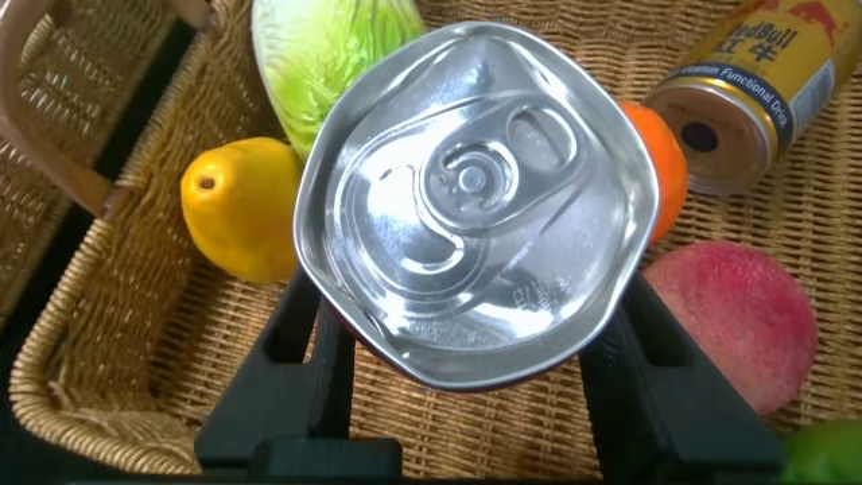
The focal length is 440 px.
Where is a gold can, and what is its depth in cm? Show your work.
Pixel: (741, 97)
Edge pixels: (713, 30), (807, 125)
Span in the image = sqrt((807 - 713)^2 + (125 - 30)^2) = 134 px
Real span: about 5.9 cm
Distance = focal length * real span / span in the image = 440 * 5.9 / 134 = 19.4 cm
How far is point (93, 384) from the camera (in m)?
0.196
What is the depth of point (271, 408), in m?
0.081
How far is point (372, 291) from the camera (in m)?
0.091
